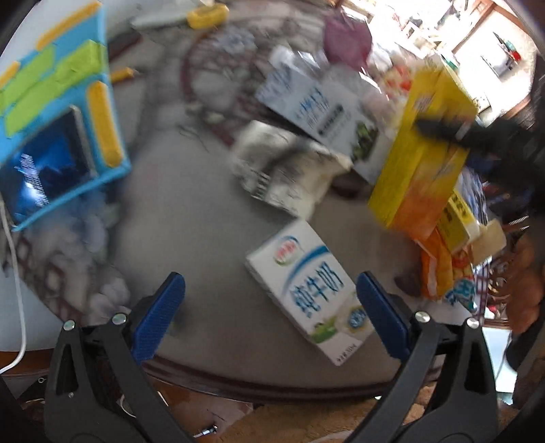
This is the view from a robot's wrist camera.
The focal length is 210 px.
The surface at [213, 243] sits 17.5 centimetres from the camera.
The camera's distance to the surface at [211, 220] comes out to 18.0 centimetres.
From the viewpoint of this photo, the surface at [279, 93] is 18.4 centimetres away.
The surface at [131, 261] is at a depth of 15.6 centimetres.
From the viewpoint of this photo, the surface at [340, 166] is 15.3 centimetres away.
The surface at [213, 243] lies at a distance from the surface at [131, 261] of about 8.1 centimetres.
